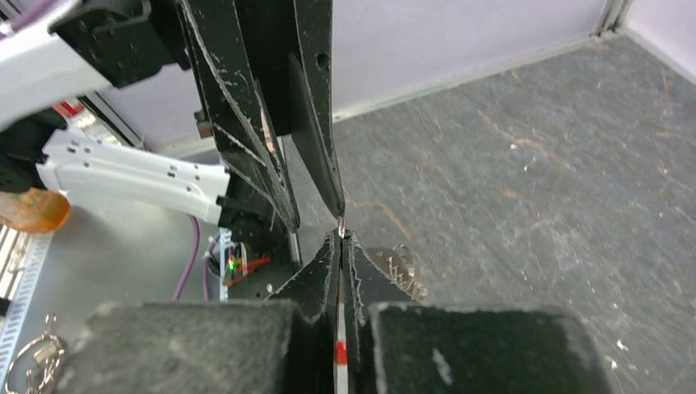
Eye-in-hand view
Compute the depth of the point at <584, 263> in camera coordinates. Estimated at 458mm.
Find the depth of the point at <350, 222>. Looks like 562mm.
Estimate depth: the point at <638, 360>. Estimated at 389mm.
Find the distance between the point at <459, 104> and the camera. Depth: 659mm.
